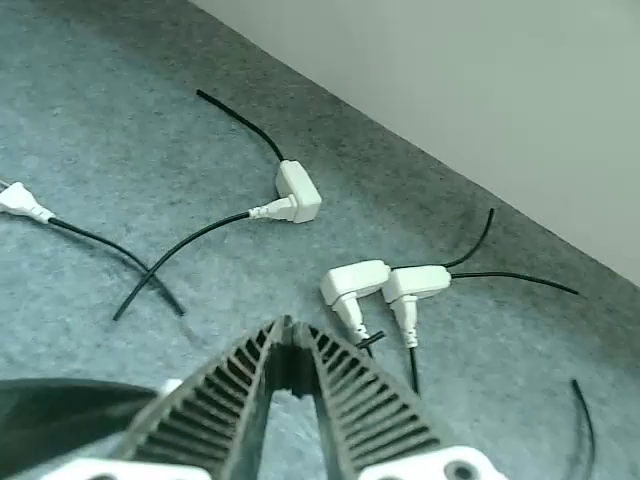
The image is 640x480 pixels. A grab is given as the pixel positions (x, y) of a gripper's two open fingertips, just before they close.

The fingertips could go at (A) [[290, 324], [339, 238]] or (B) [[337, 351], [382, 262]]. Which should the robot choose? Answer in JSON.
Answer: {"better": "B", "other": "slips"}

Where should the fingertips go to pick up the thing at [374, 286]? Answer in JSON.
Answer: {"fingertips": [[335, 263], [373, 367]]}

